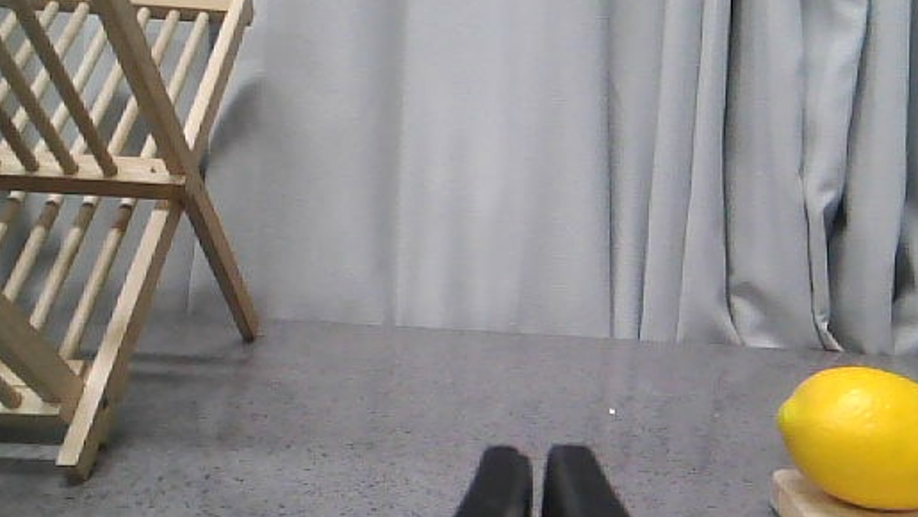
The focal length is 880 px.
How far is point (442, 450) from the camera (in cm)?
50.7
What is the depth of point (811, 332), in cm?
79.3
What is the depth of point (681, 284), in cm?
78.3
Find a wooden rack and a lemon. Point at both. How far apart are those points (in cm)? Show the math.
Wooden rack: pixel (65, 97), depth ≈ 46.1 cm
Lemon: pixel (881, 441), depth ≈ 38.9 cm
Offset across the image ≈ 43.0 cm
Depth offset = 46.1 − 38.9 = 7.2 cm
Distance = √(offset across the image² + depth offset²) = √(43.0² + 7.2²) = 43.6 cm
